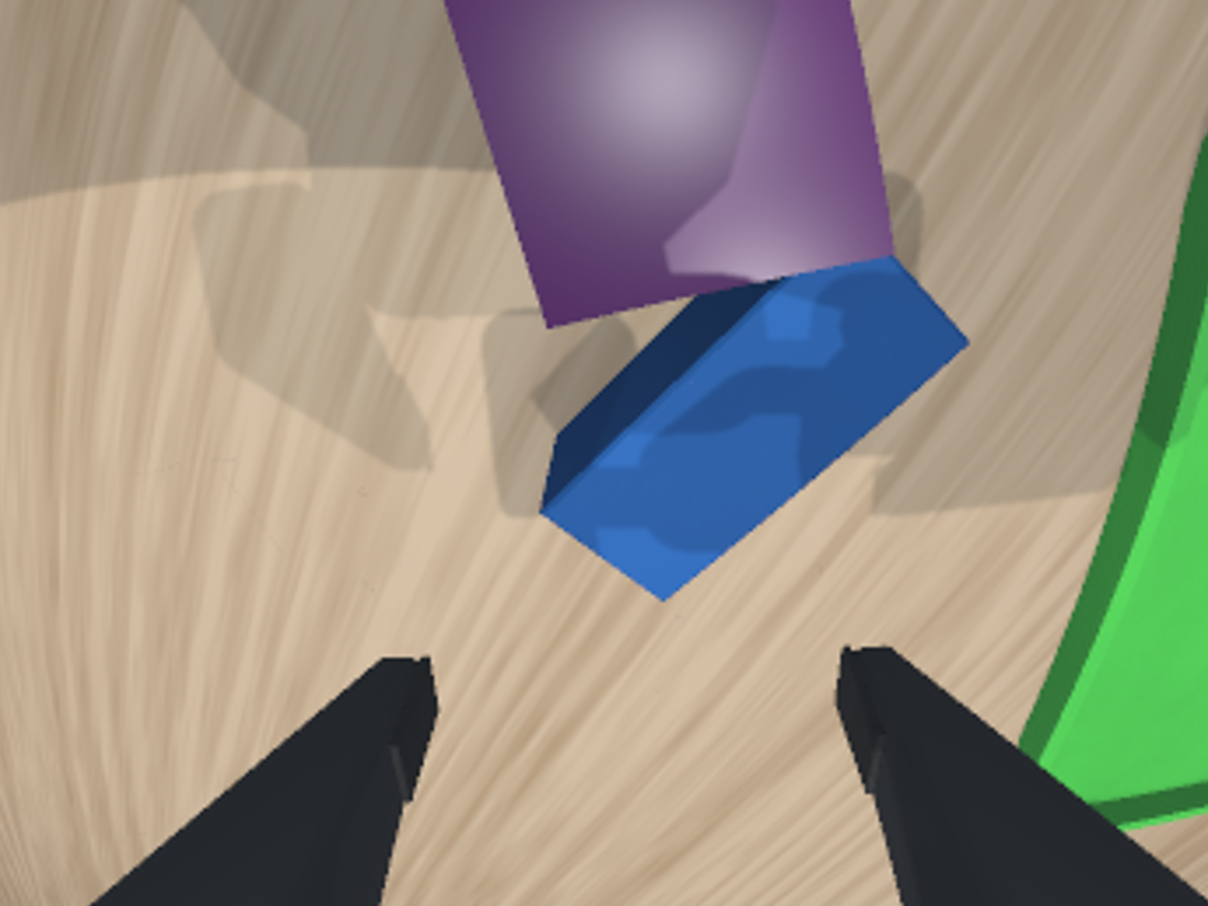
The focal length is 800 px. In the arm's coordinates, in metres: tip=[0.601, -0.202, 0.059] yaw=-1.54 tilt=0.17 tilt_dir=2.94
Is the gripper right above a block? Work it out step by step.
Block: at (740, 414)
Going straight down, the gripper lands at: (642, 510)
Offset right in the picture: about 0.018 m
Offset up in the picture: about 0.040 m
Picture right, in the arm's axes = (cos(yaw), sin(yaw)) = (cos(-1.54), sin(-1.54)) = (0.031, -1.000)
Picture up, in the arm's axes = (-sin(yaw), cos(yaw)) = (1.000, 0.031)
Move = offset right * picture right + offset up * picture up = 0.018 * (0.031, -1.000) + 0.040 * (1.000, 0.031) = (0.041, -0.017) m
New position = tip + move = (0.601, -0.202) + (0.041, -0.017) = (0.642, -0.219) m
Distance to move = sqrt(0.041^2 + (-0.017)^2) = 0.044 m
Lined up (within 0.02 m)? 0.044 >= 0.02, so no
